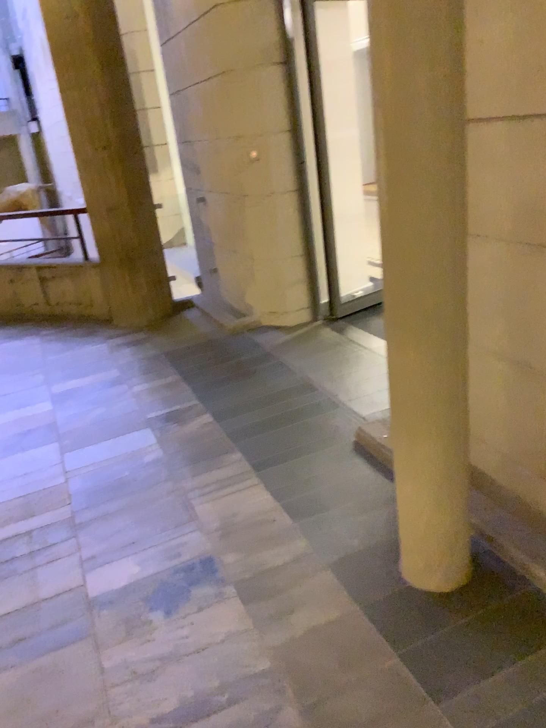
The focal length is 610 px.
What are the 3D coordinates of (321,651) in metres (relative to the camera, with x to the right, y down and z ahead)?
(0.14, 0.83, 1.70)

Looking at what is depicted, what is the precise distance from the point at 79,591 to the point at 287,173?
2957mm

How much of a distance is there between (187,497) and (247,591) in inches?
25.0

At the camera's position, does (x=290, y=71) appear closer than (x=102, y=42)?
Yes

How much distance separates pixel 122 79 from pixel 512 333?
3.56 m

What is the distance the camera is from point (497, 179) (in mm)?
1946

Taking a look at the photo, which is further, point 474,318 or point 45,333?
point 45,333

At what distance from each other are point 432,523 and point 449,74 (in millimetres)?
1202

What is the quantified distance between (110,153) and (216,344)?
1.63m

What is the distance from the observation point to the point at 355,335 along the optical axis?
4.03 m

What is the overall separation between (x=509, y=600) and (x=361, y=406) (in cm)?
137

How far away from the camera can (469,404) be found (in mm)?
2285

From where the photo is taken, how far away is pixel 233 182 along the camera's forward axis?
167 inches

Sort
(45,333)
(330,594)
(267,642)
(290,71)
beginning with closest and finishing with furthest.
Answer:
(267,642) → (330,594) → (290,71) → (45,333)

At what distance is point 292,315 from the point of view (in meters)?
4.38

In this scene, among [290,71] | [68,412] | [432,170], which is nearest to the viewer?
[432,170]

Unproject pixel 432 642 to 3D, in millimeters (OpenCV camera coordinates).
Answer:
(444, 793, 1675)

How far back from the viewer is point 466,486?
227 centimetres

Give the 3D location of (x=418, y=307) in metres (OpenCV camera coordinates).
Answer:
(0.37, -0.12, 1.55)

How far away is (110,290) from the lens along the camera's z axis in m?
4.85

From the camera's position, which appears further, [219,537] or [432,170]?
[219,537]

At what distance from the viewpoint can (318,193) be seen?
4137 mm

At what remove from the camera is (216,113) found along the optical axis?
171 inches
